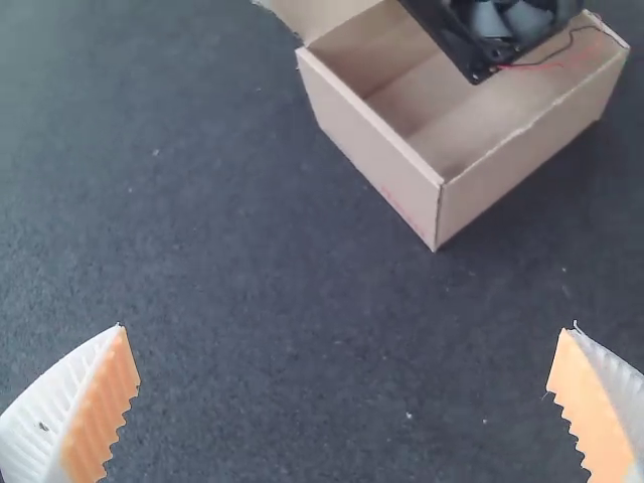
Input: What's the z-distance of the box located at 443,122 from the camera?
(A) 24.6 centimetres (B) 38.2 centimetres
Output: (B) 38.2 centimetres
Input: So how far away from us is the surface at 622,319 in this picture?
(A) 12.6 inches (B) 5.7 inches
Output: (A) 12.6 inches
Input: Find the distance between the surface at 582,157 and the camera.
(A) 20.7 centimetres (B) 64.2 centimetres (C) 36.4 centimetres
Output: (C) 36.4 centimetres
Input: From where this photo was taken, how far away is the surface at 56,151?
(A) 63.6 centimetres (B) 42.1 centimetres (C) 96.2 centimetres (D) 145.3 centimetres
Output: (B) 42.1 centimetres
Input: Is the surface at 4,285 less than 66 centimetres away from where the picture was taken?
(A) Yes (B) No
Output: (A) Yes
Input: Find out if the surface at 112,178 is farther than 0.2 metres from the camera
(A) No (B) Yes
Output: (B) Yes
